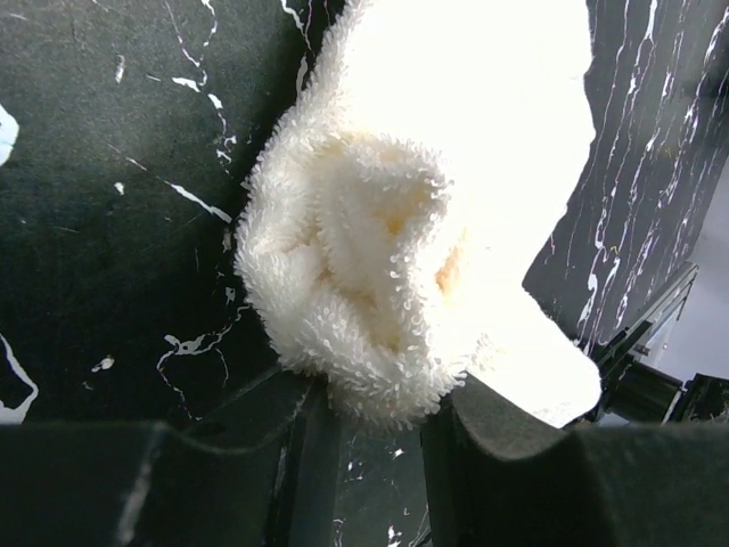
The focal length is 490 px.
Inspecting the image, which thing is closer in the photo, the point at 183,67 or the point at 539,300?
the point at 183,67

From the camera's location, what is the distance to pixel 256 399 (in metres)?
0.093

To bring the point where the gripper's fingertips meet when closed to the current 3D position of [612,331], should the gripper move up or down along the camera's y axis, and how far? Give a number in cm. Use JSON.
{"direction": "down", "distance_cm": 3.5}

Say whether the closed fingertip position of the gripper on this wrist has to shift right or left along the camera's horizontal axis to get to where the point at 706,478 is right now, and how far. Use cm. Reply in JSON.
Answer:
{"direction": "right", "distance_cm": 1.7}

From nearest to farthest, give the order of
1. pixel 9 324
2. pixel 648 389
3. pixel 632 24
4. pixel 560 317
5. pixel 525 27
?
pixel 9 324
pixel 525 27
pixel 632 24
pixel 560 317
pixel 648 389

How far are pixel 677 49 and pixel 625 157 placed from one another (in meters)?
0.077

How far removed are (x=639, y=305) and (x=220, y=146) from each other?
0.517 m

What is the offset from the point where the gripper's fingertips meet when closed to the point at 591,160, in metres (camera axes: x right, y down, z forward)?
(0.123, -0.084, 0.121)

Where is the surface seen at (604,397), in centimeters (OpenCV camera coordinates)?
(24.7, 12.7, 49.3)

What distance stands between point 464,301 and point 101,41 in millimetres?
89

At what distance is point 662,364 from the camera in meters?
0.759

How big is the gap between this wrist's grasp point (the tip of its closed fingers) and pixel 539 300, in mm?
170

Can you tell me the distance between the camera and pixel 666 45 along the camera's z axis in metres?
0.290

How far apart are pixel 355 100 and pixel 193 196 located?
0.042 m

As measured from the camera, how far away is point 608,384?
488 millimetres

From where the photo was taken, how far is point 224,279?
125 millimetres

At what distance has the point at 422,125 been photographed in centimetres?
12.2

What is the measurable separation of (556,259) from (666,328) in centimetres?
51.3

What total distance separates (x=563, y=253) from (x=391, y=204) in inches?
8.59

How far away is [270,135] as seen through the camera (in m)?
0.119

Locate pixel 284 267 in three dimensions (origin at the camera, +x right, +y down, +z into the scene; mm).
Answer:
(-17, -1, 107)

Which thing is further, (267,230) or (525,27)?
(525,27)

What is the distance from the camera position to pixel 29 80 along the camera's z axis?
0.274 feet

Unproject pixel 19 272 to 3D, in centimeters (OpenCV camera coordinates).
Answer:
(-6.3, 0.0, 9.2)

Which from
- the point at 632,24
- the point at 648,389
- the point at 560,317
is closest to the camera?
the point at 632,24

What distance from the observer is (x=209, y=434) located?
0.074 m

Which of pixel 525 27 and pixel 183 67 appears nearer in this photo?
pixel 183 67
